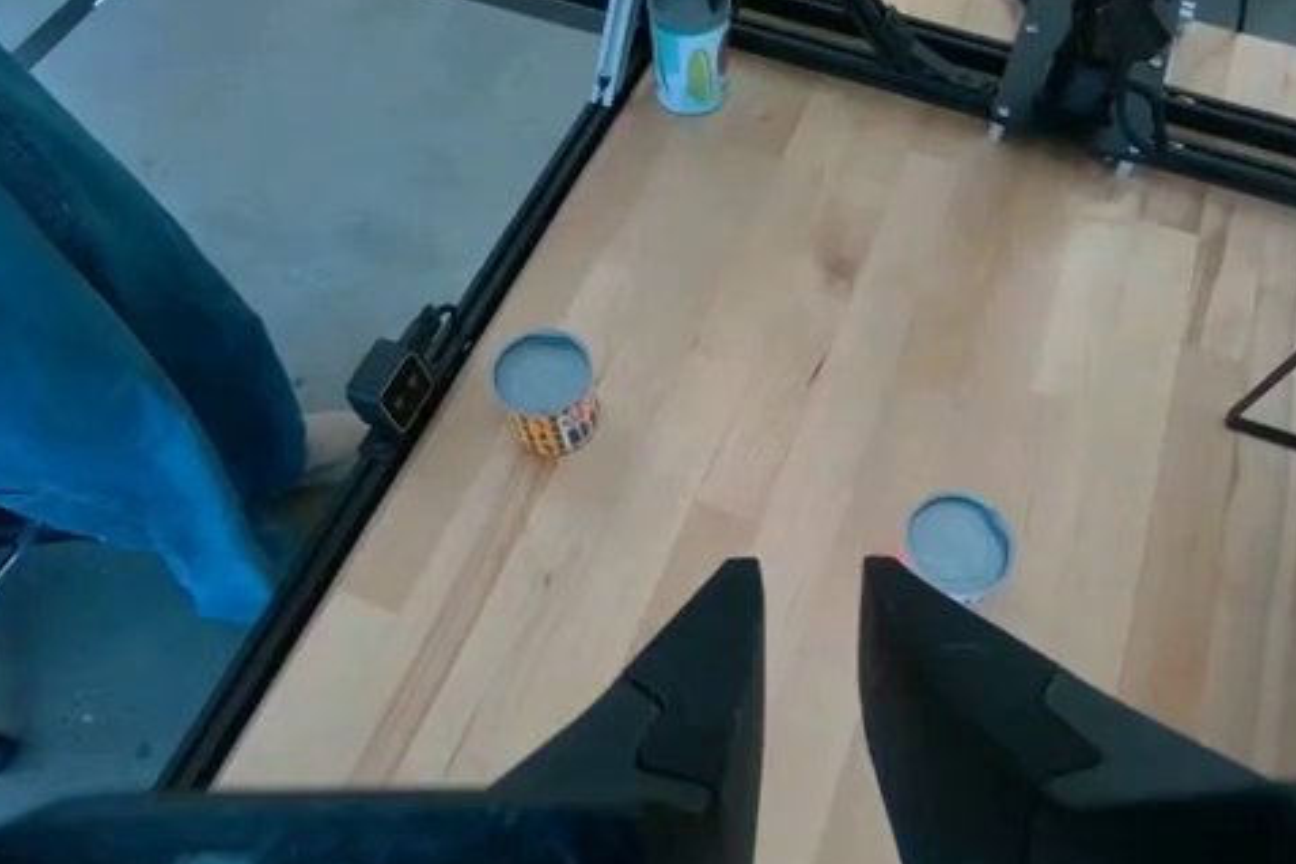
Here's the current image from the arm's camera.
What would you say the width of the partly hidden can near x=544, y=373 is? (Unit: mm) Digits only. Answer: 60
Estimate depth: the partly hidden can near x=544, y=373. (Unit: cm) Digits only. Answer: 55.9
